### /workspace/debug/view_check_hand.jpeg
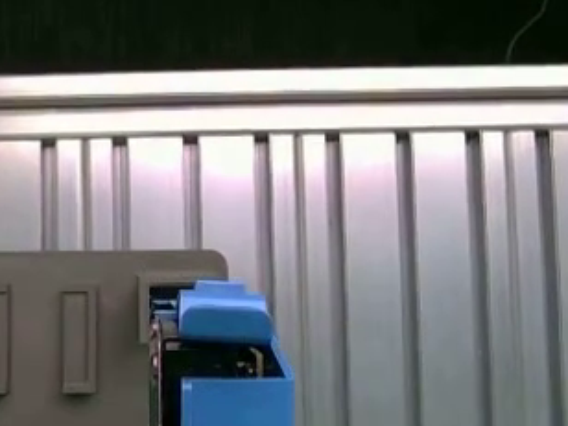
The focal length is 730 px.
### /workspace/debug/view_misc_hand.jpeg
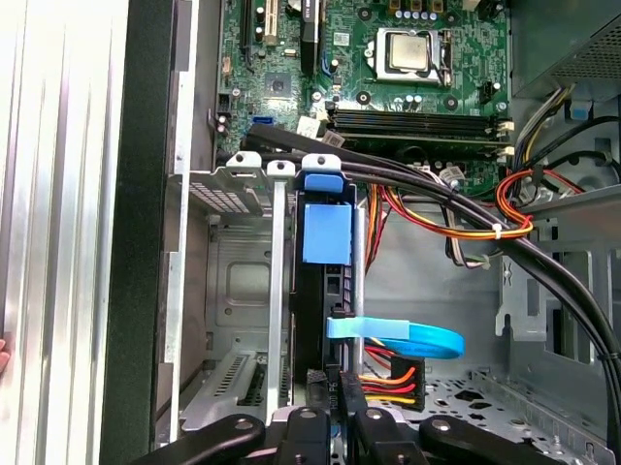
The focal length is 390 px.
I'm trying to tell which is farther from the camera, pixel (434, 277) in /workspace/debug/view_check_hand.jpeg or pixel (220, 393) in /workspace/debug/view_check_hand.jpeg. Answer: pixel (434, 277) in /workspace/debug/view_check_hand.jpeg
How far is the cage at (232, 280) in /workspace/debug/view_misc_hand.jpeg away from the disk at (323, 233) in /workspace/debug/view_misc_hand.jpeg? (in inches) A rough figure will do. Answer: 7 inches
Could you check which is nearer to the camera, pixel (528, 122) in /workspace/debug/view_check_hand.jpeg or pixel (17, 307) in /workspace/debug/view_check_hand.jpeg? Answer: Pixel (17, 307) in /workspace/debug/view_check_hand.jpeg, it seems.
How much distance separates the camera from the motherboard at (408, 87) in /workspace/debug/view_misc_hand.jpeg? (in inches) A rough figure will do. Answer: Maybe 13 inches.
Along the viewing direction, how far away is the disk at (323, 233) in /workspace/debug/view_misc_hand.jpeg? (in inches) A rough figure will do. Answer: 7 inches.
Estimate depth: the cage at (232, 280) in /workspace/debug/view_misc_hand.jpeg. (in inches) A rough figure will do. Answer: 12 inches.
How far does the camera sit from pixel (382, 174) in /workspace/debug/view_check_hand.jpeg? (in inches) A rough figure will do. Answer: That's 17 inches.
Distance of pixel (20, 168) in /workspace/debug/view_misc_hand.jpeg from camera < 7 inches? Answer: no
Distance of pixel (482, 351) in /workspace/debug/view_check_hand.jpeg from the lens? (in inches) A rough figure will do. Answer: Somewhere near 17 inches.
